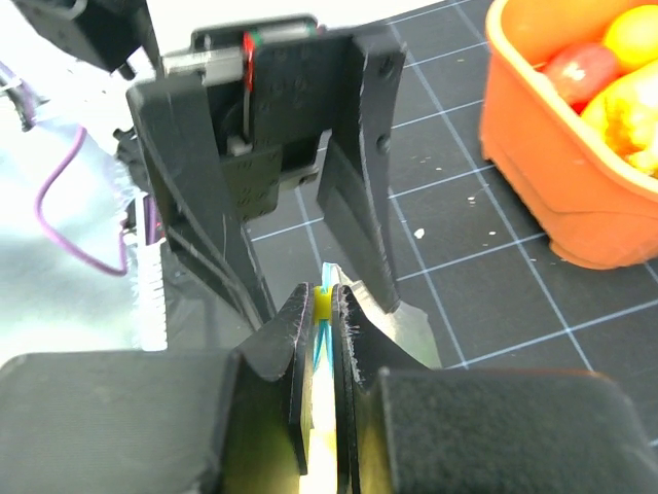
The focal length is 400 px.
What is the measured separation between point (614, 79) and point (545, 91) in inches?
6.78

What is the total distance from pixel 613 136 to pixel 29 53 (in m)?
0.51

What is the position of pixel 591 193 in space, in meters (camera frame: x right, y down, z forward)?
(0.209, -0.042, 0.319)

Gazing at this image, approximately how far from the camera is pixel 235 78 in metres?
0.15

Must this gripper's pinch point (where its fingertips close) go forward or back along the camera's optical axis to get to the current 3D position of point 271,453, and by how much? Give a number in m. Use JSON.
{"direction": "back", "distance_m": 0.089}

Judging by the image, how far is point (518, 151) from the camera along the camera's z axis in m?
0.40

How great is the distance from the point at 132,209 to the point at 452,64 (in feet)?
1.60

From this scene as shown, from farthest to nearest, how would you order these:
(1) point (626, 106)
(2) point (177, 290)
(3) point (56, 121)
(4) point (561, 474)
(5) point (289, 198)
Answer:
(3) point (56, 121)
(5) point (289, 198)
(2) point (177, 290)
(1) point (626, 106)
(4) point (561, 474)

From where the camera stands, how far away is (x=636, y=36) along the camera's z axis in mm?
417

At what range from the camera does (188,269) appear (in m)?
0.20

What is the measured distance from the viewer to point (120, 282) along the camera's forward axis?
482mm

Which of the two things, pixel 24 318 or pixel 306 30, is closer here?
pixel 306 30

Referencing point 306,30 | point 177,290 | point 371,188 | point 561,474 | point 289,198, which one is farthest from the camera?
point 289,198

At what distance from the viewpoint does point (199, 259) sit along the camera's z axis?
19.1 centimetres

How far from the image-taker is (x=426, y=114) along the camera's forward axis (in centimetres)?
53.9

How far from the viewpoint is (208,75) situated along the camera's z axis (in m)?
0.14

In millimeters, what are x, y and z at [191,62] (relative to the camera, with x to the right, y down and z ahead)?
(-48, -63, 138)

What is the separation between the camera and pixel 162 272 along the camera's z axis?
47.9cm

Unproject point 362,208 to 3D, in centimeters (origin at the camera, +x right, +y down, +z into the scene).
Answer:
(1.5, -1.8, 18.7)

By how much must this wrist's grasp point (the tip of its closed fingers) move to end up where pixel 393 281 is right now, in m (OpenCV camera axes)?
(0.033, -0.001, 0.042)

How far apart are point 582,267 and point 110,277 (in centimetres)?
53.7

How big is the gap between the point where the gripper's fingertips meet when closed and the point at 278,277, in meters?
0.32

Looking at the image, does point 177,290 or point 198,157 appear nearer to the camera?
point 198,157

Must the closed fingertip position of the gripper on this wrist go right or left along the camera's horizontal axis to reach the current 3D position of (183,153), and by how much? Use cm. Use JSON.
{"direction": "left", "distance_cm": 4.6}

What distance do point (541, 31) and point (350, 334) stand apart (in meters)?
0.47

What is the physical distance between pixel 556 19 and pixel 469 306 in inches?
12.50

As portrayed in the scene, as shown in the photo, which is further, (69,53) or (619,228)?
(619,228)
